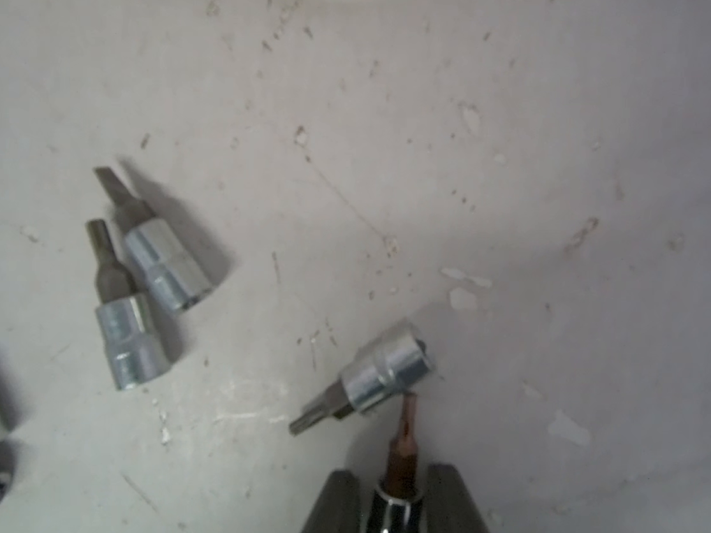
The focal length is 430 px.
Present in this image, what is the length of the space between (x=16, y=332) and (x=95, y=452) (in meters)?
0.032

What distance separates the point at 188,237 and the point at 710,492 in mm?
128

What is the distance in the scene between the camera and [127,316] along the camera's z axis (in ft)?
0.310

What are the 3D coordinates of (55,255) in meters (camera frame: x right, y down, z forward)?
(-0.068, -0.002, 0.104)

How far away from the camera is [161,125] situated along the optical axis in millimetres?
97

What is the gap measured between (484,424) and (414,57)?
0.076 metres

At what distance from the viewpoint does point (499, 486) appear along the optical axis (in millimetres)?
97

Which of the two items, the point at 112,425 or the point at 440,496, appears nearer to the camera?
the point at 440,496

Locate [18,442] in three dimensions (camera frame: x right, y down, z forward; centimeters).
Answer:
(-8.0, 3.9, 11.1)

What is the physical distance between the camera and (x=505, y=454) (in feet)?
0.316

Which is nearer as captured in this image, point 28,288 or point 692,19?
point 692,19

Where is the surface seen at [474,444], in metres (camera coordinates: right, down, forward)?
(0.027, 0.037, 0.097)

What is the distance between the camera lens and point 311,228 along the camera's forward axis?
95 millimetres

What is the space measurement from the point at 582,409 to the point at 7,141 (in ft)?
0.460

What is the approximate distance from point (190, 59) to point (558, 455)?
0.115 metres

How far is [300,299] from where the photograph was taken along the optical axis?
0.098 metres

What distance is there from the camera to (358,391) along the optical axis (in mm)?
91

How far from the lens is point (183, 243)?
0.326ft

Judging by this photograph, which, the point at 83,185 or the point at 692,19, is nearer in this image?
the point at 692,19

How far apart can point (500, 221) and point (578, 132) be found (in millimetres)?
23

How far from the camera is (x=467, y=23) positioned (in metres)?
0.085
